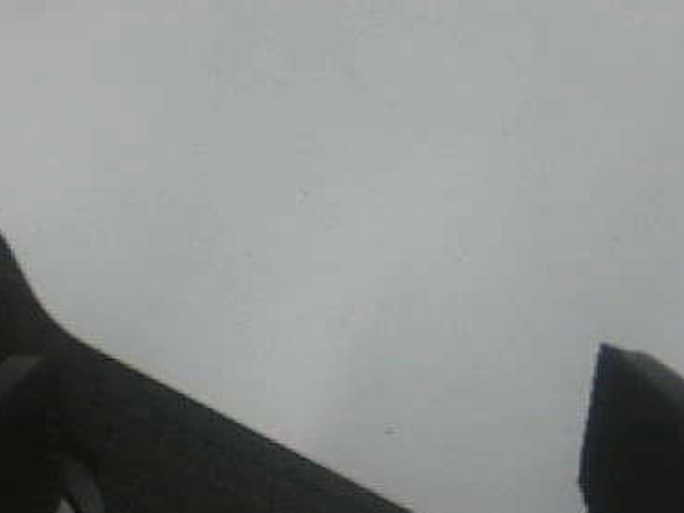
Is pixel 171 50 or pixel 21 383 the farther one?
pixel 171 50

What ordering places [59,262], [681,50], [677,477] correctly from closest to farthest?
[677,477], [59,262], [681,50]

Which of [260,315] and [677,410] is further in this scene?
[260,315]

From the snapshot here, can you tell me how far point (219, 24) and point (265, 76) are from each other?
26 mm

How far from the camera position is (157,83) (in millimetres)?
335

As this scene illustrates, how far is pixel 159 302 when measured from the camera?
1.083ft

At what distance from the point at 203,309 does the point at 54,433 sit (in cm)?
21.6

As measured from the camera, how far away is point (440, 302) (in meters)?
0.342

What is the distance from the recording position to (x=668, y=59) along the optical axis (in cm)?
36.0

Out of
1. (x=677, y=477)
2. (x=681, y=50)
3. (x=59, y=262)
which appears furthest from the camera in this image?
(x=681, y=50)

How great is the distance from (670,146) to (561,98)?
46 mm

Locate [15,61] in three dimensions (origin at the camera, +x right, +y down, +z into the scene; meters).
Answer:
(-0.119, -0.071, 0.329)

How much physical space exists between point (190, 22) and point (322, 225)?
9.1 centimetres

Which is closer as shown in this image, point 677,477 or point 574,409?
point 677,477

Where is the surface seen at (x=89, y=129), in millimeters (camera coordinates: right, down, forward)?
(-92, -46, 331)

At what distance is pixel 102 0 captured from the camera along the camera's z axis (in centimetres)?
33.4

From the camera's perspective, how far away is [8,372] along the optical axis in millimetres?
110

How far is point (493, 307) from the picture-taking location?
1.129ft

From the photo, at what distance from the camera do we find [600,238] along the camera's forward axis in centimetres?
35.1

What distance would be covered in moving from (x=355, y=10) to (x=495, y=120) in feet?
0.224

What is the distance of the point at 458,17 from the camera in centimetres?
35.0

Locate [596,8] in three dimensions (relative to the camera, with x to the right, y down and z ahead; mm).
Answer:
(100, -98, 358)

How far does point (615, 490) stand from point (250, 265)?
23.0cm
